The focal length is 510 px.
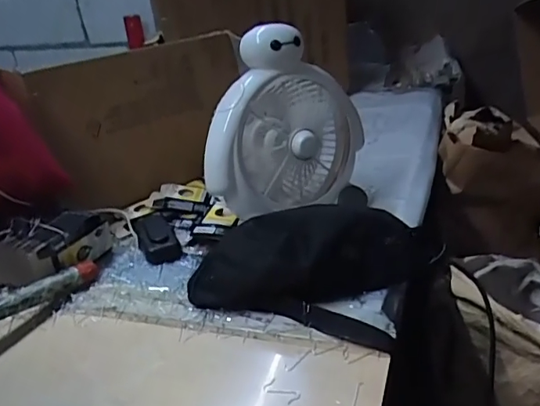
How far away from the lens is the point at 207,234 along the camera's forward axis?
0.707 metres

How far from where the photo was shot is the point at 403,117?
3.677ft

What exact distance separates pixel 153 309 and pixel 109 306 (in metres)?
0.054

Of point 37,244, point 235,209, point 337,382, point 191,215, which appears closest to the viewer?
point 337,382

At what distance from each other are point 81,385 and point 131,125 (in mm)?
442

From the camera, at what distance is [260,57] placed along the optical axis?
673 millimetres

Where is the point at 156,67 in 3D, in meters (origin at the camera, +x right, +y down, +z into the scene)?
(-0.174, -0.206, 0.785)

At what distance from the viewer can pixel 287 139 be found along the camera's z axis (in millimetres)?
699

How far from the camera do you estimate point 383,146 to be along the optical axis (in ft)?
3.435

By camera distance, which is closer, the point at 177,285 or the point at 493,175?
the point at 177,285

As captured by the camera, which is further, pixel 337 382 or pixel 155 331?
pixel 155 331

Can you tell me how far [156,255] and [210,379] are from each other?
26.4cm

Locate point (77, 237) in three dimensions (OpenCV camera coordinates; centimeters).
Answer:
(-25.4, 4.6, 67.6)

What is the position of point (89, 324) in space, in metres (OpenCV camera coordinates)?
(-0.210, 0.141, 0.600)

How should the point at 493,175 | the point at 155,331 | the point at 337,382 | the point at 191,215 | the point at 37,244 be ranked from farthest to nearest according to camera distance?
the point at 493,175 → the point at 191,215 → the point at 37,244 → the point at 155,331 → the point at 337,382

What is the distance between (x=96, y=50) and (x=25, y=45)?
0.311m

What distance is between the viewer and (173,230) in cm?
77.1

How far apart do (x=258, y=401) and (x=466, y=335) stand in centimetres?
37.9

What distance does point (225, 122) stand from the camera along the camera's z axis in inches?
26.88

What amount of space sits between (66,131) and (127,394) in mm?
438

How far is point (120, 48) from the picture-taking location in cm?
215.6

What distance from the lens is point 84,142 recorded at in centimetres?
79.3

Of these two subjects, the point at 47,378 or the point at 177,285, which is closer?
the point at 47,378
